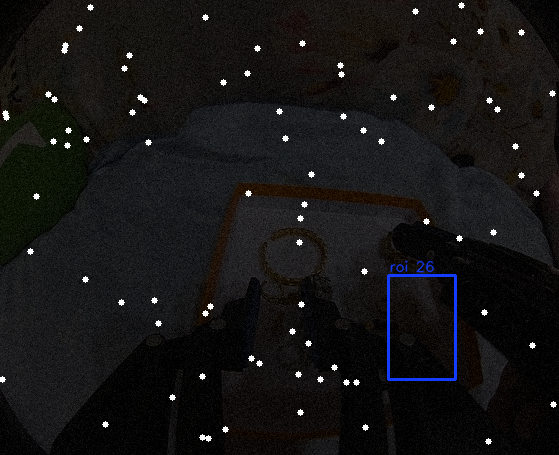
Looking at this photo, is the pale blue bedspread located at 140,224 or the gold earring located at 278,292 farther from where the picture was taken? the pale blue bedspread
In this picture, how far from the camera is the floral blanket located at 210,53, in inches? 7.8 in
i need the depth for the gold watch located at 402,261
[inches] 6.8 in
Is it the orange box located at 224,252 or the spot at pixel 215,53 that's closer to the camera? the orange box located at 224,252
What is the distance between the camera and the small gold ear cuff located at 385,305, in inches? 6.1 in
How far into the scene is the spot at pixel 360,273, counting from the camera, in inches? 6.9 in
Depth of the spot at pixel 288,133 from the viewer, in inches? 9.9 in
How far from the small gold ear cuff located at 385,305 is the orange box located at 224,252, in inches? 5.5 in
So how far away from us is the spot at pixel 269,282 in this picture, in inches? 6.6 in
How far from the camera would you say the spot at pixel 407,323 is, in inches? 5.5 in
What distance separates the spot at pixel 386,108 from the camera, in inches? 10.3 in
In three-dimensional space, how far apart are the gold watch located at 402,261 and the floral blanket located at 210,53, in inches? 12.8 in
